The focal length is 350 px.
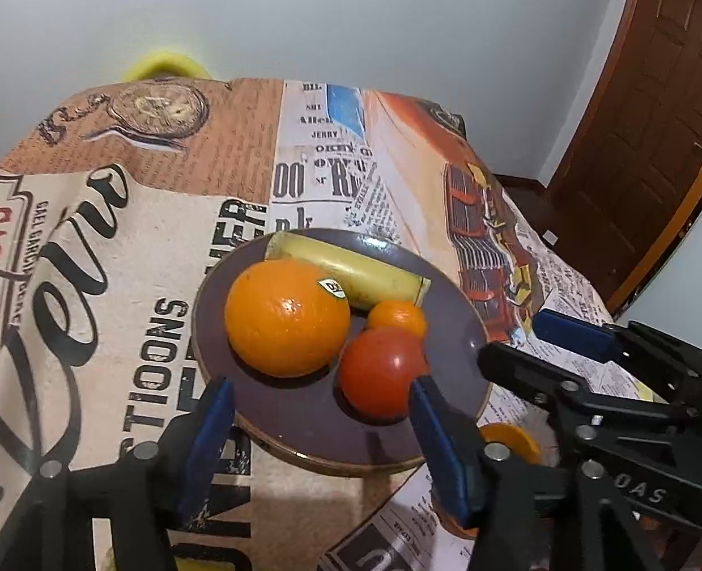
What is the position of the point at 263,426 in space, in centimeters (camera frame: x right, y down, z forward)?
(-4.0, 6.6, 15.1)

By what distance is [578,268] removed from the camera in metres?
1.54

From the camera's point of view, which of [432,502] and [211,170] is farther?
[211,170]

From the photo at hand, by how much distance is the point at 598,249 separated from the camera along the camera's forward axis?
5.412 ft

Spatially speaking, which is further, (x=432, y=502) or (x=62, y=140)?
(x=62, y=140)

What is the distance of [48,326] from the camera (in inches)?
6.01

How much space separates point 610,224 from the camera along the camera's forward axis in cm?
154.2

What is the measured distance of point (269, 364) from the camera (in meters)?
0.17

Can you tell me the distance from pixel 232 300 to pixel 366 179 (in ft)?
0.77

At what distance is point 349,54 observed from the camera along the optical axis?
106.0 cm

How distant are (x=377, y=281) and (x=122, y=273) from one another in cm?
17.9

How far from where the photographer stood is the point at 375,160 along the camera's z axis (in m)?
0.38

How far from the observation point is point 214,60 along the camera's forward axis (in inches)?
35.67

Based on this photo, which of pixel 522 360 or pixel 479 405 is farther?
pixel 479 405

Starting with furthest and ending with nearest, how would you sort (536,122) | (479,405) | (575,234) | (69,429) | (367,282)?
(575,234) > (536,122) > (367,282) > (479,405) > (69,429)

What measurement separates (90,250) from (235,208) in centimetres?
12.9

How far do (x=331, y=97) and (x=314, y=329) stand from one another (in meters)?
0.40

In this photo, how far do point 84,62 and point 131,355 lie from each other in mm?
1152

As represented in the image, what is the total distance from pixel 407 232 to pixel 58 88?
48.07 inches

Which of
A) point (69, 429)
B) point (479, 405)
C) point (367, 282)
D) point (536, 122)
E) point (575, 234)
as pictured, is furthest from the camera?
point (575, 234)

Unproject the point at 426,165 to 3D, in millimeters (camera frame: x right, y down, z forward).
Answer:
(89, -137, 379)

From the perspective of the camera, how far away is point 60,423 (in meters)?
0.13

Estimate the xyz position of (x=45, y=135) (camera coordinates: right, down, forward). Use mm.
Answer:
(-334, -172, 246)
